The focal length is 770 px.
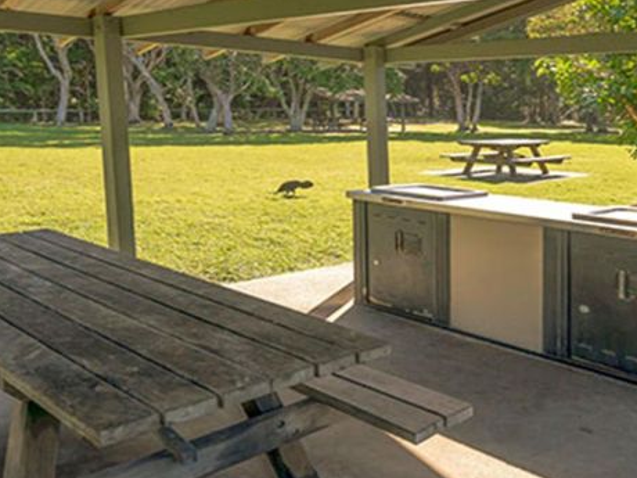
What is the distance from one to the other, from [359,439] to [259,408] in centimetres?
97

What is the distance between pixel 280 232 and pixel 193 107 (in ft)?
68.7

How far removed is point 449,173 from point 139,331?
13.1 m

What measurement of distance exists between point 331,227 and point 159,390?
7866mm

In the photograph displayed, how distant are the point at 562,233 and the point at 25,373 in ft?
10.6

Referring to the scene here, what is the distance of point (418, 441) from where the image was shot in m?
2.46

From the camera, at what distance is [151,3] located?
5308 millimetres

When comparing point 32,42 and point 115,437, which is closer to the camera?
point 115,437

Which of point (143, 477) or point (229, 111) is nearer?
point (143, 477)

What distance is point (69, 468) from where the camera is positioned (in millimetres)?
3453

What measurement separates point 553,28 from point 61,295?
12891 mm

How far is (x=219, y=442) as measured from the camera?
257 centimetres

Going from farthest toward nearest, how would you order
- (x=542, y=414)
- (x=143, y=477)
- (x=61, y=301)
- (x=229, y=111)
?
(x=229, y=111)
(x=542, y=414)
(x=61, y=301)
(x=143, y=477)

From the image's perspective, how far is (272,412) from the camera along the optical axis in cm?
277

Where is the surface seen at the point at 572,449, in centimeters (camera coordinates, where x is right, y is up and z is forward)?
(118, -98, 353)

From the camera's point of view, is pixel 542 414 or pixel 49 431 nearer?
pixel 49 431

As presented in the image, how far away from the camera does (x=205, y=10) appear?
14.2 feet

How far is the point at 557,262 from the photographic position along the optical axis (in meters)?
4.60

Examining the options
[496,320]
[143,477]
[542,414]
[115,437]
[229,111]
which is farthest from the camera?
[229,111]

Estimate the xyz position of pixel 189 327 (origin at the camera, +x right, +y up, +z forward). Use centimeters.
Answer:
(-46, -31, 274)

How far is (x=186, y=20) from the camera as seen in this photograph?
177 inches

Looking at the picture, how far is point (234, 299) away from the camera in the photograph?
10.2 feet

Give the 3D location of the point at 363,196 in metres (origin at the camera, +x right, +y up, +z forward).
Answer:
(0.35, 0.33, 5.96)
